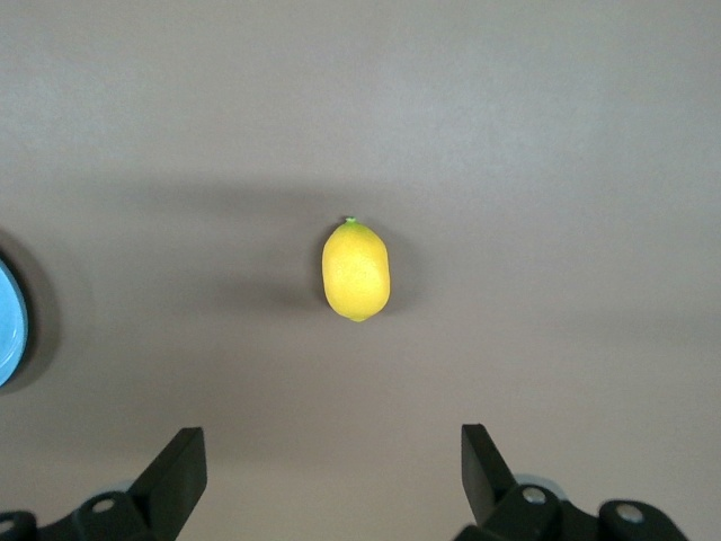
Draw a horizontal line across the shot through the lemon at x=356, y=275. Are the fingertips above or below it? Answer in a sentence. In the shot, the fingertips are below the lemon at x=356, y=275.
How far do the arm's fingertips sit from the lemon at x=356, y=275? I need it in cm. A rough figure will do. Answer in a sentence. From the end effector fingertips to the lemon at x=356, y=275 it is 20 cm.
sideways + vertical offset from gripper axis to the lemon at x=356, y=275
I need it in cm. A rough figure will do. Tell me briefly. Go 1 cm right and 3 cm up.
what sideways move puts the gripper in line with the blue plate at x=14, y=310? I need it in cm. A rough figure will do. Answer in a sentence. The lateral offset of the blue plate at x=14, y=310 from the gripper fingertips is 32 cm left.
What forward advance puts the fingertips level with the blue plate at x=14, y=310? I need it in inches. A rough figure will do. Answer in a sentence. The blue plate at x=14, y=310 lies ahead of the gripper tips, along the gripper axis, by 10 in.
